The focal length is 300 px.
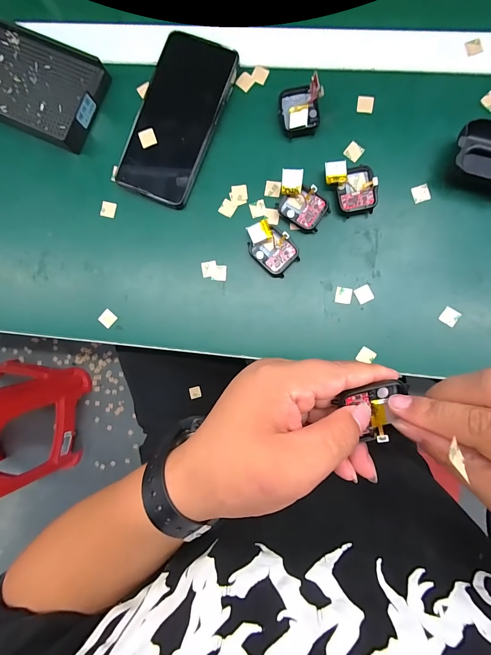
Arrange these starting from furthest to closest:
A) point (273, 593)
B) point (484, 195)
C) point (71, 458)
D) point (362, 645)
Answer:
point (71, 458)
point (484, 195)
point (273, 593)
point (362, 645)

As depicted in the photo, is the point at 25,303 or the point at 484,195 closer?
the point at 484,195

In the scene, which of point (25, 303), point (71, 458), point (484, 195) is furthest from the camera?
point (71, 458)

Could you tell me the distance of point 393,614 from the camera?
6.89 inches

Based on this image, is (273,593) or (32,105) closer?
(273,593)

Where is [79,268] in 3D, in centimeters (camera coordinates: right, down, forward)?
(-17.9, -6.4, 32.0)

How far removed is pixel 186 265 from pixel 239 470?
21.6 centimetres

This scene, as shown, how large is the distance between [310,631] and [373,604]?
0.046 meters

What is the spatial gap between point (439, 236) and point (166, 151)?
0.938 ft

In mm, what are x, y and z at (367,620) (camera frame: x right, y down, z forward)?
(70, 167, 170)

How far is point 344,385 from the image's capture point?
0.175 metres

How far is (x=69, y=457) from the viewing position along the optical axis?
1.004m

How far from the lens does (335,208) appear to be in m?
0.293

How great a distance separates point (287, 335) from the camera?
30.3 cm

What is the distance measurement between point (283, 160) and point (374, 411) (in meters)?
0.257

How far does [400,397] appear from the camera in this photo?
18.0 cm

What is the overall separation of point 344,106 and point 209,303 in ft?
0.796

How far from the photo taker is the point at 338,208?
29.3 cm

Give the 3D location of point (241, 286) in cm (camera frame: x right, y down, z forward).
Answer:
(-0.4, -4.2, 30.7)

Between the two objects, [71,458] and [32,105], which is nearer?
[32,105]

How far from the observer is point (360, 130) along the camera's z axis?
29.7cm

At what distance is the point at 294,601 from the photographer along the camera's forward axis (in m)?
0.176

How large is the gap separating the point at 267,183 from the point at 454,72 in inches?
8.42
